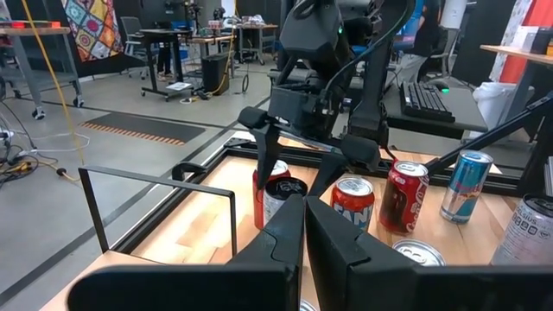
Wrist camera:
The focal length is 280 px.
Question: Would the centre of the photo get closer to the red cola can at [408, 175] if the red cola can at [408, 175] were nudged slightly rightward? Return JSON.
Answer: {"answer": "no"}

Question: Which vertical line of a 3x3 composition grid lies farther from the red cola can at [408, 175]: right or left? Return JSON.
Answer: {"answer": "left"}

